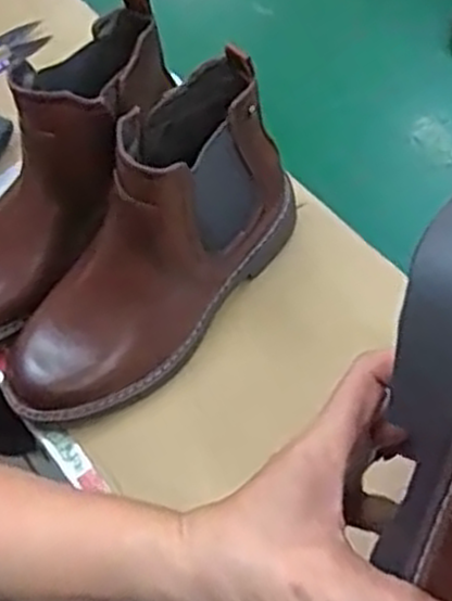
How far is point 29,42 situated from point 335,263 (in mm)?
344

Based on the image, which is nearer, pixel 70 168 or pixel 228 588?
pixel 228 588

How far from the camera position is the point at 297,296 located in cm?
57.9

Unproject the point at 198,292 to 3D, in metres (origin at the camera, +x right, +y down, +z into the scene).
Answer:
(-0.018, -0.006, 0.537)

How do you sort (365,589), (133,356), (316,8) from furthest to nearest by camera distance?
(316,8) → (133,356) → (365,589)

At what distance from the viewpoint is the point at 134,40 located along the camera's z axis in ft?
1.71

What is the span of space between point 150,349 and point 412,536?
259 mm

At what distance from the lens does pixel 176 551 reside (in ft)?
1.14

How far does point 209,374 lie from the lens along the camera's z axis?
56.9 centimetres

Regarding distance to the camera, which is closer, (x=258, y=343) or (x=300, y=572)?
(x=300, y=572)

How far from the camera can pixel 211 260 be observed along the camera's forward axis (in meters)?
0.53

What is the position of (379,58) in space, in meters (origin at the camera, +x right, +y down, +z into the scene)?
(0.142, -0.223, 0.733)

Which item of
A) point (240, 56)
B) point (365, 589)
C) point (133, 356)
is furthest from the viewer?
point (133, 356)

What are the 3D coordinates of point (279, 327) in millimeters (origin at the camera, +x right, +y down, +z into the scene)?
(37, 17, 570)

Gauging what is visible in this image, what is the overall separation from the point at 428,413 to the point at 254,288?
0.985ft

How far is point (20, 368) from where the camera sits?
1.764 feet

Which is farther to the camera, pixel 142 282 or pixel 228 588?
pixel 142 282

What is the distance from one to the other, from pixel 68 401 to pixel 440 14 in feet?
1.61

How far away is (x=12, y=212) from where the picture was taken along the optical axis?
56.4 centimetres

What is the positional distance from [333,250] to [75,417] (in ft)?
0.70

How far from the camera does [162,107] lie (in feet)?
1.65

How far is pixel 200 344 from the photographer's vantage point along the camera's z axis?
57.6cm

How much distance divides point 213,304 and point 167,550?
0.24 m
